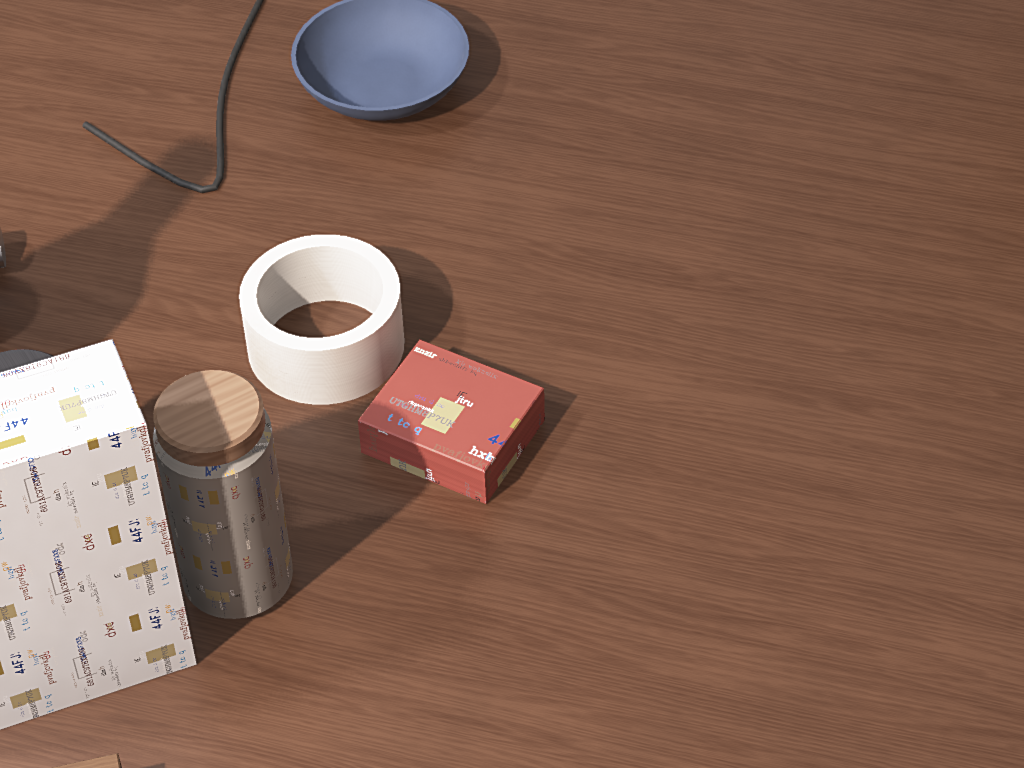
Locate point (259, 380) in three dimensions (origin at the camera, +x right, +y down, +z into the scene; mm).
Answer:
(-152, -2, 1497)

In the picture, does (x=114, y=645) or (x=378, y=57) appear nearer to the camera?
(x=114, y=645)

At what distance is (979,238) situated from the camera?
1.561 metres

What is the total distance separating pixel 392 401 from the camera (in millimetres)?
1443

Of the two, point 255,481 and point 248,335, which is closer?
point 255,481

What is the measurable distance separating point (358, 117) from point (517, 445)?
0.296m

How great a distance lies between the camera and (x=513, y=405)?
1.438 metres

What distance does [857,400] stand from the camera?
58.04 inches

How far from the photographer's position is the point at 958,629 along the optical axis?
1.362 meters

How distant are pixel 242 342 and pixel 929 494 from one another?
425 millimetres

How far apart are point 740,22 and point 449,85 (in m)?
0.221

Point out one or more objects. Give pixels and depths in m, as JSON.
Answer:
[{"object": "box", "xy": [452, 421], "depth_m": 1.431}, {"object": "bowl", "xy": [380, 57], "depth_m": 1.685}]

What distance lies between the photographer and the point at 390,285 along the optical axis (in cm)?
148.0

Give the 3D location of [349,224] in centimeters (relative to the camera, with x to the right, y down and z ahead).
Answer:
(-10.4, -10.2, 158.4)

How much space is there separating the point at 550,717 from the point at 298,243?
13.82 inches

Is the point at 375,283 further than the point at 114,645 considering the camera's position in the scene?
Yes

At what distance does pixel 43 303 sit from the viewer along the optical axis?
1.545 meters

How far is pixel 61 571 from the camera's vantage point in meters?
1.261
